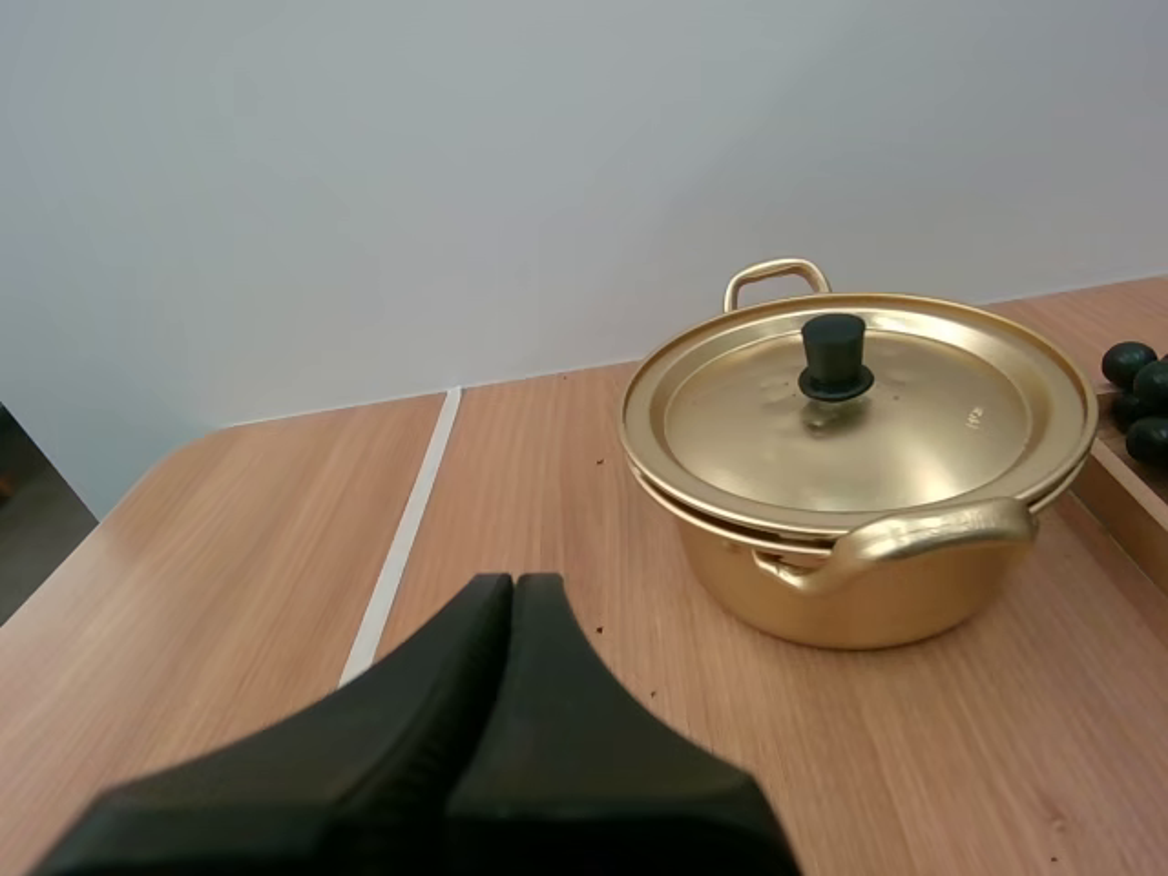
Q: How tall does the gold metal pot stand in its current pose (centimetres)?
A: 10.1 cm
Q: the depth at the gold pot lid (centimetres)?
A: 25.9 cm
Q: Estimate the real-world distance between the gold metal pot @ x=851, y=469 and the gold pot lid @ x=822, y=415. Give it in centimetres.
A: 3.0 cm
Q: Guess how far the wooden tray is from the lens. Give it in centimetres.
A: 27.0 cm
